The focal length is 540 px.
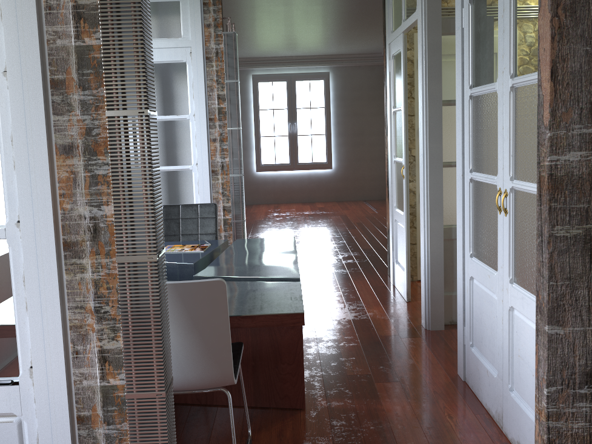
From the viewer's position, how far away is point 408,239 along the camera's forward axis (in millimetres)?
4426

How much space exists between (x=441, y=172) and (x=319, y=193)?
7578 millimetres

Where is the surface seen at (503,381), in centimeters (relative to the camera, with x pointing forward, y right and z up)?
(252, 95, -73)

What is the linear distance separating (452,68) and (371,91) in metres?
7.44

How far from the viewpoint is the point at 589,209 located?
1.42 m

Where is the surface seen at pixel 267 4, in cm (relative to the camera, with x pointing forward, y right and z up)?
(635, -34, 263)

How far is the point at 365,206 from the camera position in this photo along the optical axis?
10.4 m

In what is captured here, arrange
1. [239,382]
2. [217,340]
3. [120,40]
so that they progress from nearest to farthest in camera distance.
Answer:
[120,40]
[217,340]
[239,382]

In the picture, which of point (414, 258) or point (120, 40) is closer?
point (120, 40)

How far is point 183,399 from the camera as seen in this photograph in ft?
9.59

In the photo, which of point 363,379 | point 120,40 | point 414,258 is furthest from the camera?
point 414,258

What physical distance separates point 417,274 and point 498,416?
101 inches

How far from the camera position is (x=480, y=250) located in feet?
9.03

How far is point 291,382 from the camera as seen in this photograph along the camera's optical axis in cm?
281

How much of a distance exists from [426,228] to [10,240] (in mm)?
2817

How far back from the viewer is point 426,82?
359 cm

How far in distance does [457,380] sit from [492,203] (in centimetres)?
112

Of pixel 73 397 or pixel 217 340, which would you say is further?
pixel 217 340

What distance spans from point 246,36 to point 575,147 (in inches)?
301

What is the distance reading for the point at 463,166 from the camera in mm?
2888

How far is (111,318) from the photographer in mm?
1536

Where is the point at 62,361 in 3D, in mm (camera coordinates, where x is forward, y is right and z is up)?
(1565, -671, -401)

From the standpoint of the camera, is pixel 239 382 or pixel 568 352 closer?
pixel 568 352
